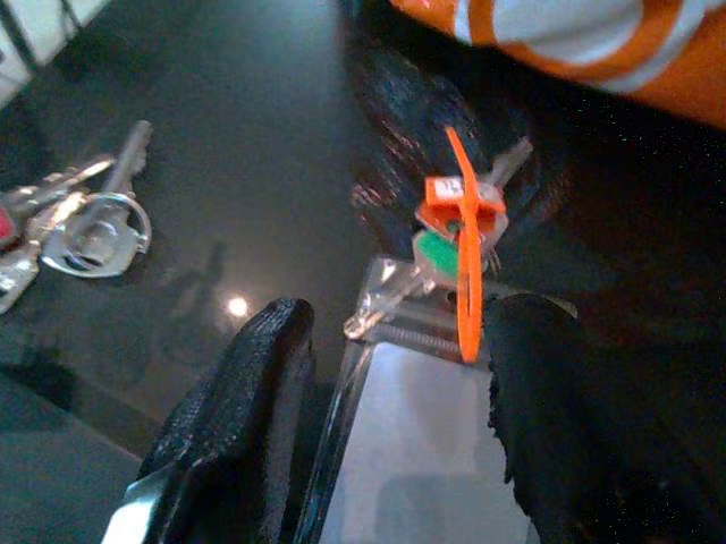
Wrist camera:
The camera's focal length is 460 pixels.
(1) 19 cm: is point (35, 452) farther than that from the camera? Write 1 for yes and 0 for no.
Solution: 0
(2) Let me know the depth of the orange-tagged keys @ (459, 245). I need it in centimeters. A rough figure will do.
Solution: About 13 cm.
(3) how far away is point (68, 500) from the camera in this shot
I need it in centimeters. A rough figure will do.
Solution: About 11 cm.
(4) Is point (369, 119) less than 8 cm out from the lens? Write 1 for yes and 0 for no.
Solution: 0
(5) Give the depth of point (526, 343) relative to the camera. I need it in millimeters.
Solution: About 79 mm.
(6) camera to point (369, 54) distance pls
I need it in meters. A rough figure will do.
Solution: About 0.17 m.
